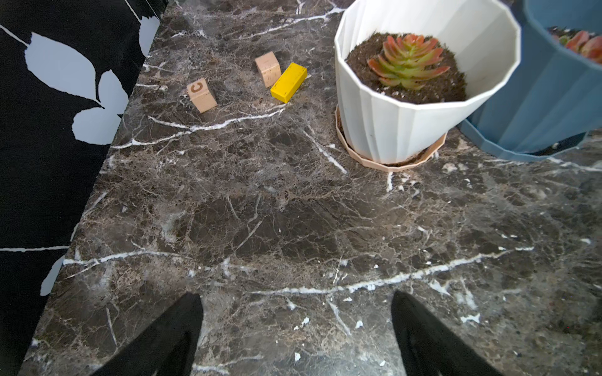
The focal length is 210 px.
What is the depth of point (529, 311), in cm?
20.0
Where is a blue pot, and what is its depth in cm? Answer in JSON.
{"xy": [534, 127], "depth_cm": 20.1}
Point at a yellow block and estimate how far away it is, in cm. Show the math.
Position in the image: (293, 76)
Opposite edges: (276, 98), (301, 66)
Span in pixels = √((301 - 276)² + (98 - 66)²) = 41 px
True span ≈ 6.2 cm
Distance = focal length · true span / span in pixels = 210 · 6.2 / 41 = 31.8 cm
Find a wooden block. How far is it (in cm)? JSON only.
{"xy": [268, 65], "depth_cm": 30.9}
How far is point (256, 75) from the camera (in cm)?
34.6
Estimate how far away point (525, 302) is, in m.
0.203
